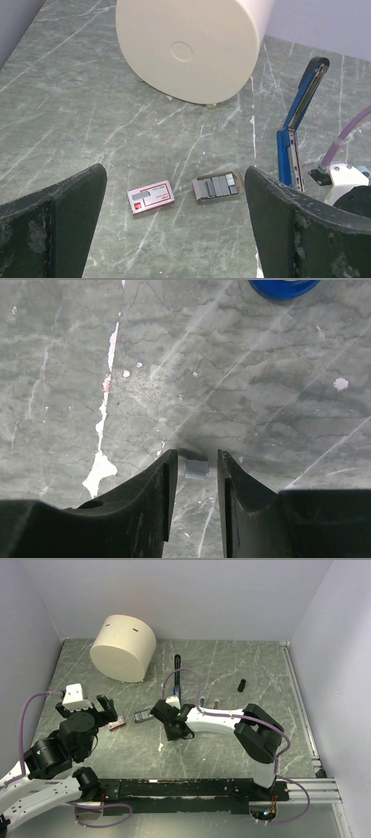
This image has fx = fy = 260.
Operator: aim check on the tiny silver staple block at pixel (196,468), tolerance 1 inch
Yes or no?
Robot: Yes.
